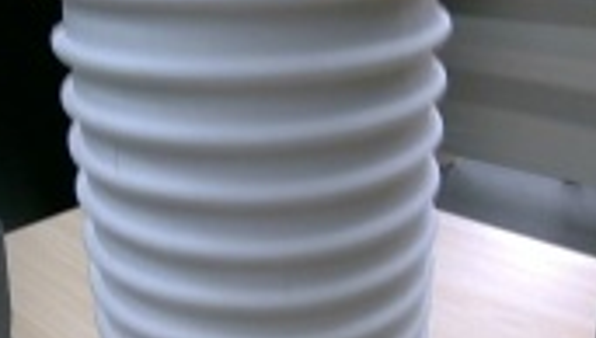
I'd like the distance from the camera to point [88, 144].
(1) 5.1 centimeters
(2) 28.1 centimeters
(3) 15.9 centimeters
(4) 9.0 centimeters
Answer: 3
Length of the straight line joining point [273, 304] and point [280, 290]?
Answer: 0.3 centimeters
Work out which of point [33, 273] and point [273, 304] is closer to the camera.
(1) point [273, 304]
(2) point [33, 273]
Answer: 1
Is point [172, 224] at less than 12 centimeters from the camera?
(1) Yes
(2) No
Answer: 2
How distant is point [242, 123] from point [172, 224]?
(1) 2.9 centimeters
(2) 1.8 centimeters
Answer: 1
How far does point [413, 43] lie from the point of view of this shot?
(1) 10.4 centimeters
(2) 20.8 centimeters
(3) 14.7 centimeters
Answer: 3
Estimate how far from the lens point [242, 123] is.
(1) 13.9 centimeters
(2) 6.5 centimeters
(3) 1.4 centimeters
(4) 3.0 centimeters
Answer: 1
Estimate, in the real 3D scene, the distance from point [88, 144] to point [33, 273].
(1) 5.4 centimeters
(2) 39.4 centimeters
(3) 10.4 centimeters
(4) 20.3 centimeters
Answer: 2
